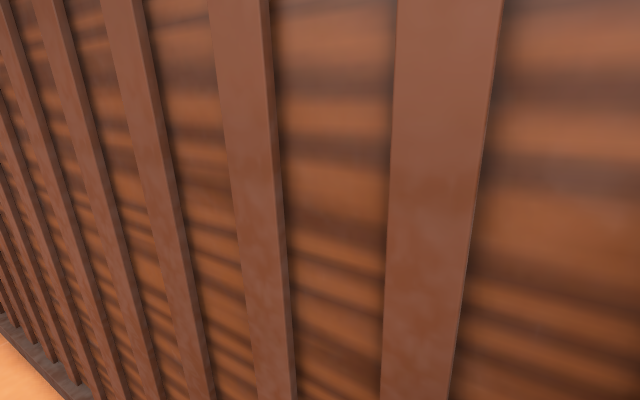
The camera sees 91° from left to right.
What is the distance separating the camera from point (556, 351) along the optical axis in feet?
0.68

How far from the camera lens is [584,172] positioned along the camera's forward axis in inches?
6.75

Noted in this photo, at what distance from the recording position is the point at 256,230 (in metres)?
0.30

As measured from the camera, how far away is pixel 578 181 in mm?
174

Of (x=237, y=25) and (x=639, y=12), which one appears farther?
(x=237, y=25)

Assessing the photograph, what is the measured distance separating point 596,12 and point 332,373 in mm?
347

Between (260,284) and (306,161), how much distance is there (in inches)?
5.60

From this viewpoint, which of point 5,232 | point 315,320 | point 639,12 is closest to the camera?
point 639,12

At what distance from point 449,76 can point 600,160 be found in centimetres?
9.1

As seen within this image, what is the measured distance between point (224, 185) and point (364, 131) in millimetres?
170

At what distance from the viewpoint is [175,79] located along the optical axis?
0.32m

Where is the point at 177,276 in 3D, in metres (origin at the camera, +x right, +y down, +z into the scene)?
(-0.186, 0.100, 0.409)

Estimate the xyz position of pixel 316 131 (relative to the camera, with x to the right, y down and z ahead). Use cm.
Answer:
(-0.3, -5.5, 25.2)

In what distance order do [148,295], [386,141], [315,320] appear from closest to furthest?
[386,141] < [315,320] < [148,295]

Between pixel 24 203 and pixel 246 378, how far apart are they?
60.8 cm

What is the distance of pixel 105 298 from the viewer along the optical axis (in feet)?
2.01

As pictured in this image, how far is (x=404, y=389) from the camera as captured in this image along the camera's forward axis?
26.5 centimetres

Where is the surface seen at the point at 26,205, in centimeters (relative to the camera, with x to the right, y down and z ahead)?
(-60.6, 1.1, 64.8)

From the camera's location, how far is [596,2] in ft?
0.49

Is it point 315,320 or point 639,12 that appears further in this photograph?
point 315,320

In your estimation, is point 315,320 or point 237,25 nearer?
point 237,25

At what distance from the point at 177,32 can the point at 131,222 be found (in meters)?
0.29

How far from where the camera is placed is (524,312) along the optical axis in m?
0.21
